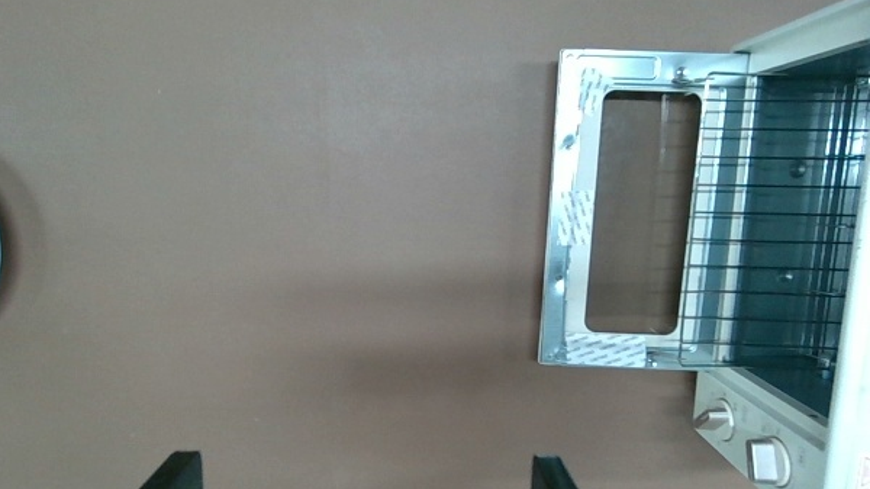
**Distance from the jaw tips to the knob located at x=769, y=457 along the approach axis? [metres]**
About 0.248 m

**To get the tool pointing straight at the knob located at x=769, y=457, which way do I go and by how much? [metres]**
Right by 0.276 m / down by 0.125 m

